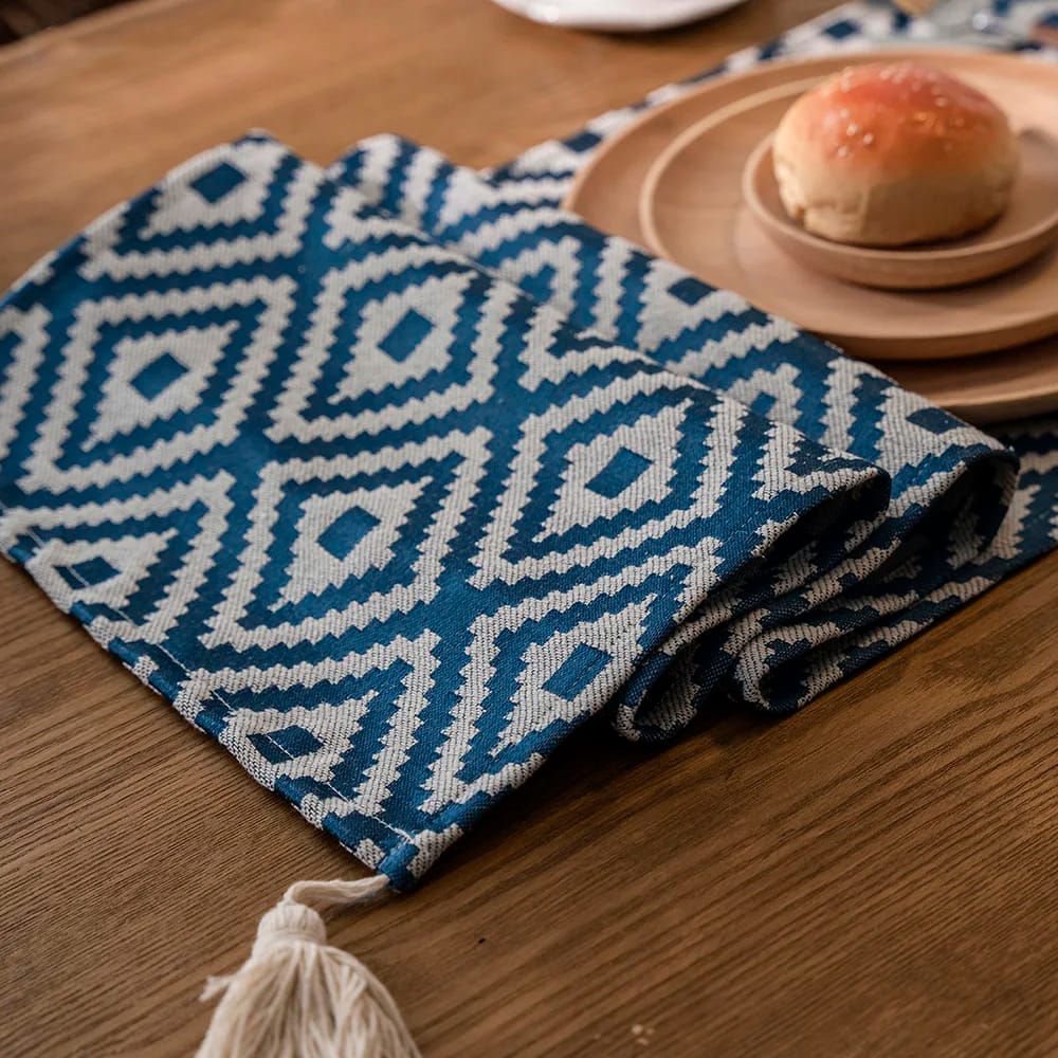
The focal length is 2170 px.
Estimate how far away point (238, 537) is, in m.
0.762
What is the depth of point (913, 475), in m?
0.715
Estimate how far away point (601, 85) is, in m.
1.059
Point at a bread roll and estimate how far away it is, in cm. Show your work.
Pixel: (893, 156)
Edges: (772, 156), (1016, 156)
Span in the image = 1016 - 772 = 244 px
Real span ≈ 9.0 cm
Distance from the camera = focal length * real span / span in the image = 2170 * 9.0 / 244 = 80.0 cm
